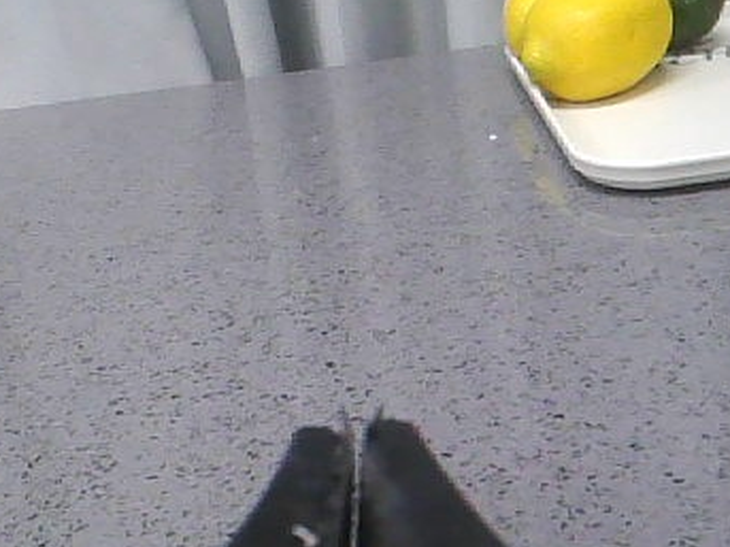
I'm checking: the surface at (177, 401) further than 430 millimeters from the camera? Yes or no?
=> No.
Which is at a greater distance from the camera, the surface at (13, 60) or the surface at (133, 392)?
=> surface at (13, 60)
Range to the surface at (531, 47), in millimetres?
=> 515
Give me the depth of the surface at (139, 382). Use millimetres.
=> 333
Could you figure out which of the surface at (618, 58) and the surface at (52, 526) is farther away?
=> surface at (618, 58)
